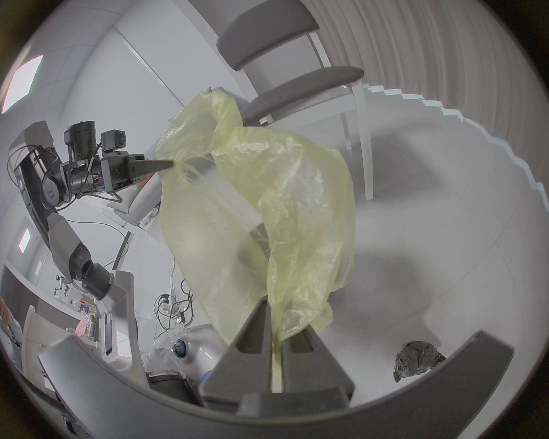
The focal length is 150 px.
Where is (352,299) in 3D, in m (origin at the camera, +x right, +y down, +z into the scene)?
(0.230, 0.230, 0.370)

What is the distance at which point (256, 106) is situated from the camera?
0.319 metres

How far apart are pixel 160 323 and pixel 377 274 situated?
1175 mm

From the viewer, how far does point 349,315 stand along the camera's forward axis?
13.72 inches

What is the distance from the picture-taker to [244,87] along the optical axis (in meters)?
1.152

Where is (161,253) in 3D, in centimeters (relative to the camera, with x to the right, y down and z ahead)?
(-107.7, 31.6, 120.1)

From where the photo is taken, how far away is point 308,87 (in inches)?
9.63

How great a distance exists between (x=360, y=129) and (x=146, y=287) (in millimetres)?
1790

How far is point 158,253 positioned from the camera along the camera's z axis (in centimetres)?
123.6

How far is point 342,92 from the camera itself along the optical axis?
0.818 ft

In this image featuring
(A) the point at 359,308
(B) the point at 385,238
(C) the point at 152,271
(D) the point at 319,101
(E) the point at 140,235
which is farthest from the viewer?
(E) the point at 140,235

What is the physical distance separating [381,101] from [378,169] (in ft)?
3.114

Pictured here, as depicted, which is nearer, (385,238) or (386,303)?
(386,303)

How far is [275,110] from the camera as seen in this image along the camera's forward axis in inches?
11.75

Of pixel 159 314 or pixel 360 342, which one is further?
pixel 159 314

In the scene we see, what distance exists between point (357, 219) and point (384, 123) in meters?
0.752

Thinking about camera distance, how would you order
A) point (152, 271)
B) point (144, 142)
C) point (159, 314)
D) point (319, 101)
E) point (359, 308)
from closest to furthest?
1. point (319, 101)
2. point (359, 308)
3. point (159, 314)
4. point (152, 271)
5. point (144, 142)

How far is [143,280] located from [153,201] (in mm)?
1203

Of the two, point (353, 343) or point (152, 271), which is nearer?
point (353, 343)

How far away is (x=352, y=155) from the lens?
679mm

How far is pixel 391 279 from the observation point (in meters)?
0.341

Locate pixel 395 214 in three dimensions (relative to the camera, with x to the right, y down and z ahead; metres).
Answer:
(0.427, -0.021, 0.428)

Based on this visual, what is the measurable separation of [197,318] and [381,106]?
185.2 centimetres
